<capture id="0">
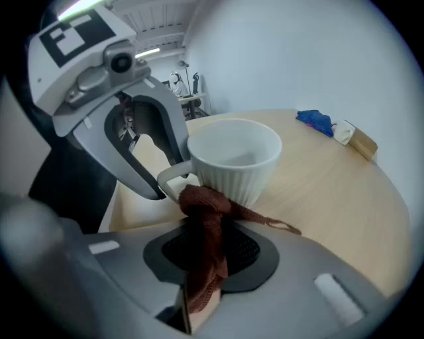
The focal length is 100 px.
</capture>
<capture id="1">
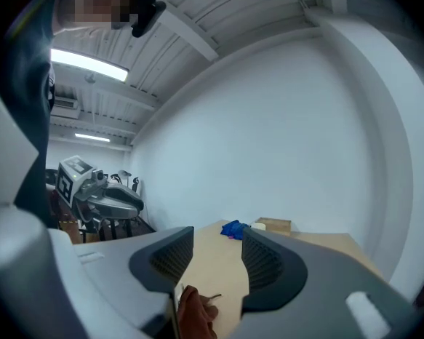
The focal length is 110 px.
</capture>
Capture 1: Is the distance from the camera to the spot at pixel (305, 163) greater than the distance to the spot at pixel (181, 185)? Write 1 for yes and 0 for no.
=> 0
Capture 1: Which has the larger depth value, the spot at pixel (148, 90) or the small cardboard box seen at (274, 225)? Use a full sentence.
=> Ranking the spot at pixel (148, 90) and the small cardboard box seen at (274, 225) by depth, the farther comes out as the spot at pixel (148, 90).
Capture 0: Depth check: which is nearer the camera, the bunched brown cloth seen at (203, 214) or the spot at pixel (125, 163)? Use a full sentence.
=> Out of the bunched brown cloth seen at (203, 214) and the spot at pixel (125, 163), closest to the camera is the spot at pixel (125, 163).
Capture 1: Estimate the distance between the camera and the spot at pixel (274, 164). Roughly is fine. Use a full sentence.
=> The estimated depth of the spot at pixel (274, 164) from the camera is 75 centimetres.
